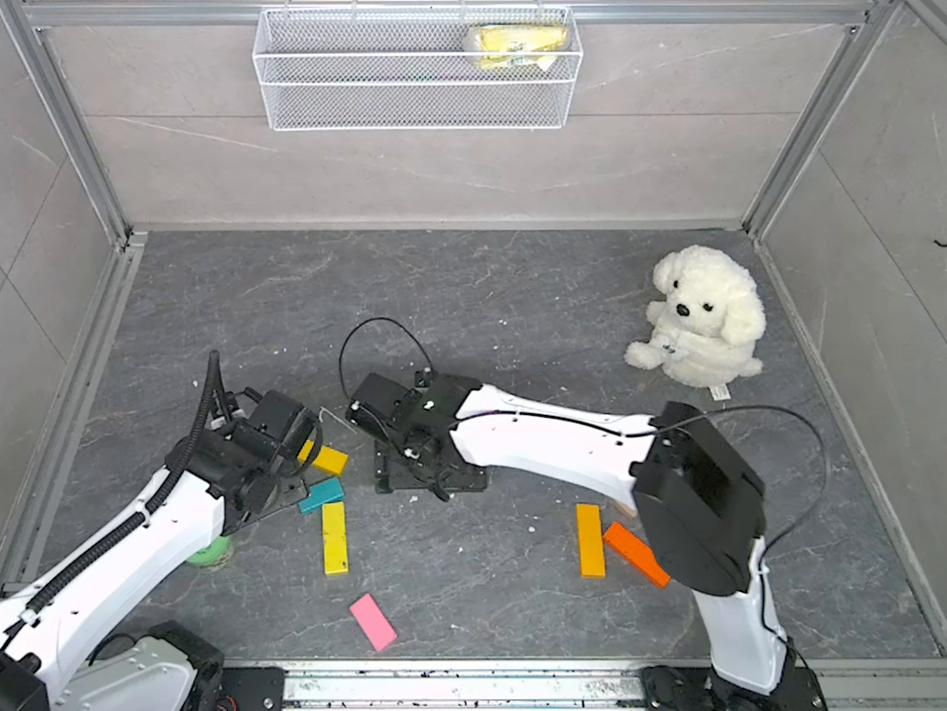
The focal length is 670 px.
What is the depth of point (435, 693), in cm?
76.7
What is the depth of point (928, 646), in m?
0.796
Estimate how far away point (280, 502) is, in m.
0.747
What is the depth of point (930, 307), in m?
0.888
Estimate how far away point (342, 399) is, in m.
0.716
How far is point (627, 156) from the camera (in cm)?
115.2
